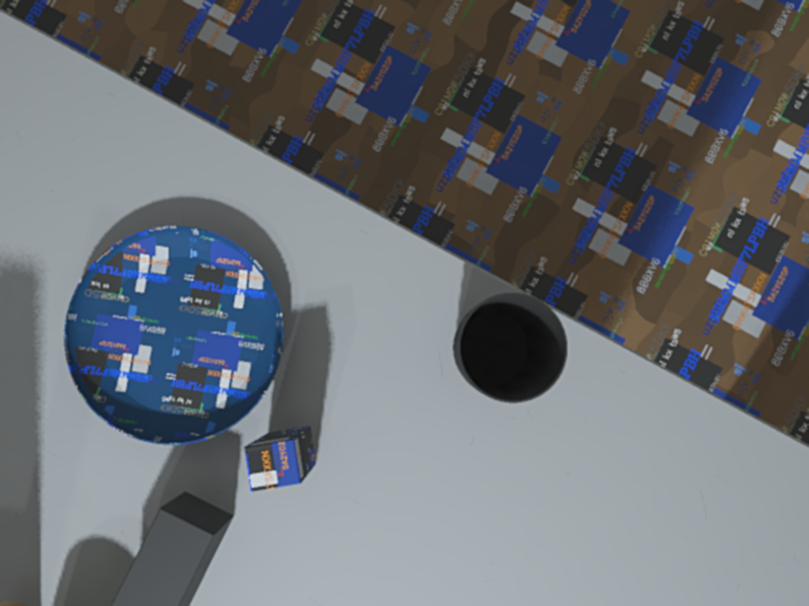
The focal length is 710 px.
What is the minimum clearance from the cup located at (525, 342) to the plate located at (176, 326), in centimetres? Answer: 10.4 centimeters
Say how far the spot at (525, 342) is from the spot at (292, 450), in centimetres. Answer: 16.2 centimeters
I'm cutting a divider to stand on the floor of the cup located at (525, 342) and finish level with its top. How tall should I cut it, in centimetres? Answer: 8.5 centimeters
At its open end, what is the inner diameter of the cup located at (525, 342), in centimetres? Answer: 5.4 centimeters
